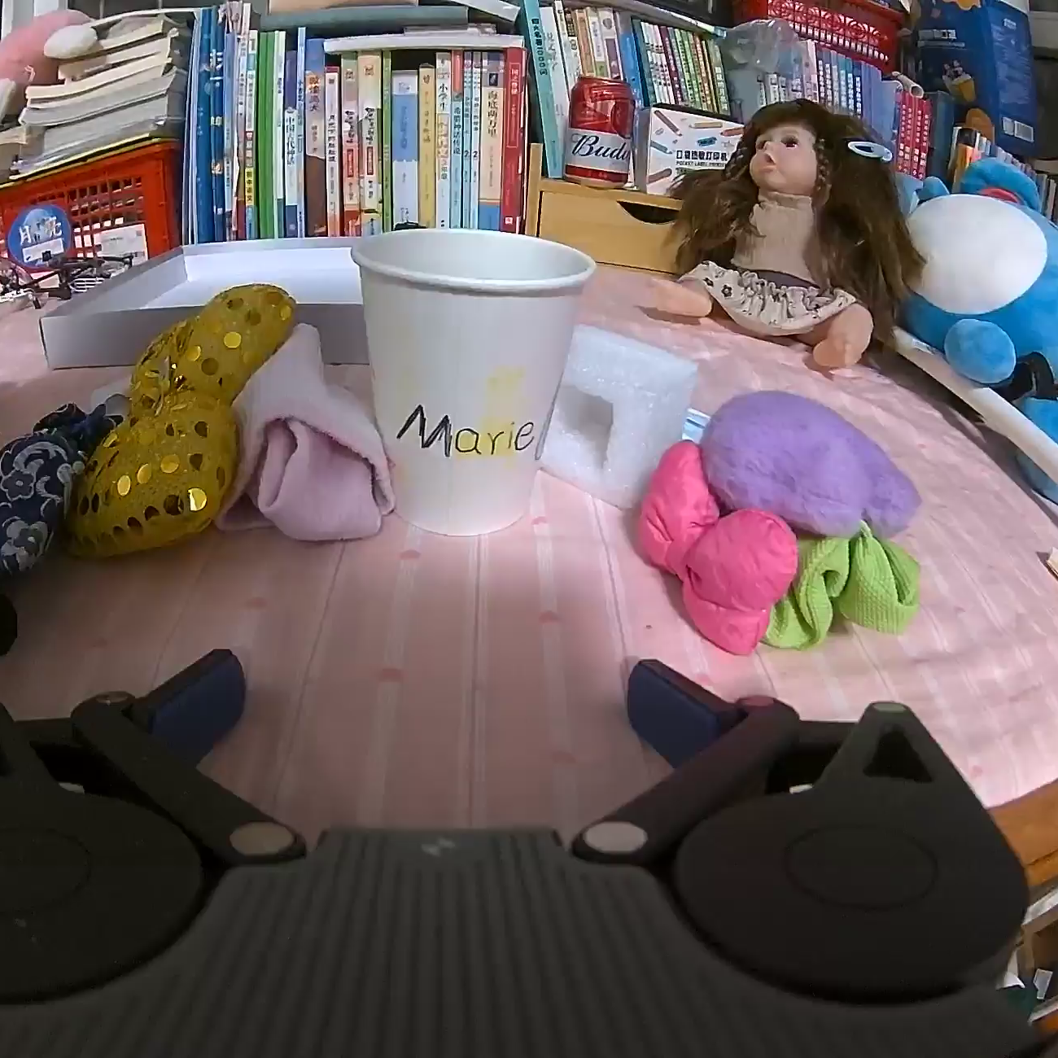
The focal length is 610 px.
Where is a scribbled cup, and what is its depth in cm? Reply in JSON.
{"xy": [468, 313], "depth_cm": 15.3}
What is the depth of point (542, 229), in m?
0.56
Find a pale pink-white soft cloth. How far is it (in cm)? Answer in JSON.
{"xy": [314, 465], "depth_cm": 17.4}
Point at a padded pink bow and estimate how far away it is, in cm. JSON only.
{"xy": [734, 563], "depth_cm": 14.5}
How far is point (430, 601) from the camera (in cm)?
17.8
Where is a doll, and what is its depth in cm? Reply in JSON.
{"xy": [793, 237], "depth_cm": 39.0}
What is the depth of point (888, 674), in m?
0.15
